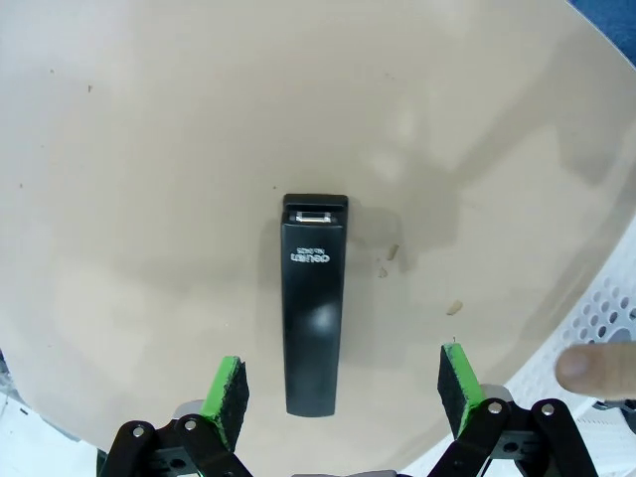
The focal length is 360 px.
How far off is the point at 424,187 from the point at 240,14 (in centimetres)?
12.4

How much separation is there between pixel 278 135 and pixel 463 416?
14.3 centimetres

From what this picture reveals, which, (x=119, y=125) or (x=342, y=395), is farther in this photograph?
(x=342, y=395)

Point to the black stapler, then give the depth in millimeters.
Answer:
(315, 308), 163 millimeters

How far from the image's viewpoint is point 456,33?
0.14 meters

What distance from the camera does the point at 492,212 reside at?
182 mm

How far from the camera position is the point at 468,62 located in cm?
14.3

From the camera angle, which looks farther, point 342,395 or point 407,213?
point 342,395

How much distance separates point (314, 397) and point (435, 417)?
0.15m

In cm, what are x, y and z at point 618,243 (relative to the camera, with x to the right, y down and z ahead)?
(20.0, -0.9, 18.6)

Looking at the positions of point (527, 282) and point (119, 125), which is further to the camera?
point (527, 282)

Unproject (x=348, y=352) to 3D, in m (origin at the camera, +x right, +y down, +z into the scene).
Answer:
(0.016, 0.065, 0.238)

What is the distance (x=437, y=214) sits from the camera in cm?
18.4

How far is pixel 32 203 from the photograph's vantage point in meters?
0.19

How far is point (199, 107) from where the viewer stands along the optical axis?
0.16 metres

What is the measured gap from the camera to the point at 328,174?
17.5cm

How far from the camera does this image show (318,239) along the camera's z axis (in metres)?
0.15

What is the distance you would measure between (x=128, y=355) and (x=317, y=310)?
0.19 meters
